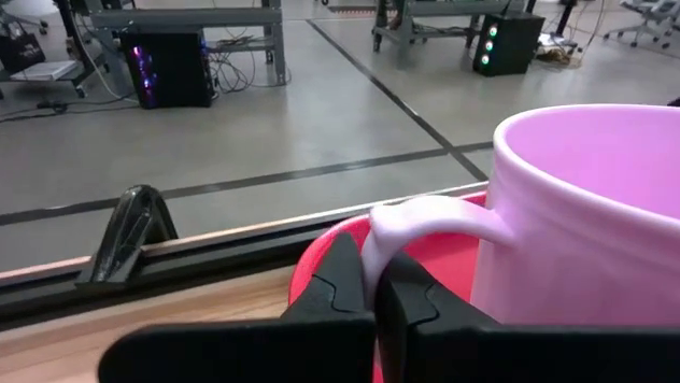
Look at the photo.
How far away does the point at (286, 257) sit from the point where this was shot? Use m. 0.23
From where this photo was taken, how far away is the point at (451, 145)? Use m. 2.13
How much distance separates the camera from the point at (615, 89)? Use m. 2.91
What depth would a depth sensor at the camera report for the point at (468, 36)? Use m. 3.47
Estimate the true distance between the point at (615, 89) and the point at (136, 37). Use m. 3.70
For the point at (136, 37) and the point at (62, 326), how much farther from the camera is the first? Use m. 2.03
